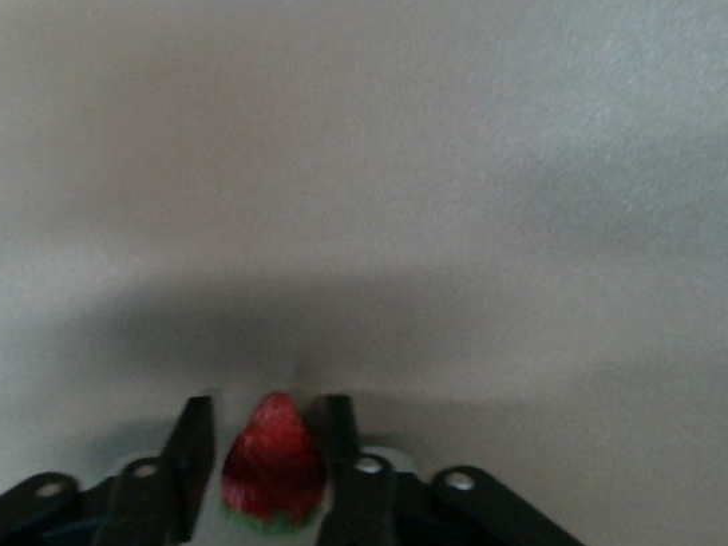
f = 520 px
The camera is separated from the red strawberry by 5.6 in.
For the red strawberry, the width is 1.1 in.
